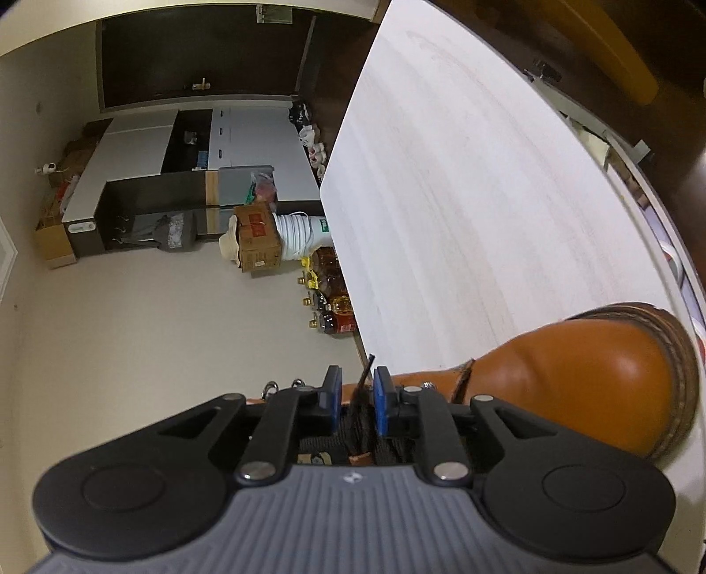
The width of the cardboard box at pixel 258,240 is 27 cm.
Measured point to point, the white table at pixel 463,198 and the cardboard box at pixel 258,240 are 191 cm apart.
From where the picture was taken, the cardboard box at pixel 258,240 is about 201 cm away.
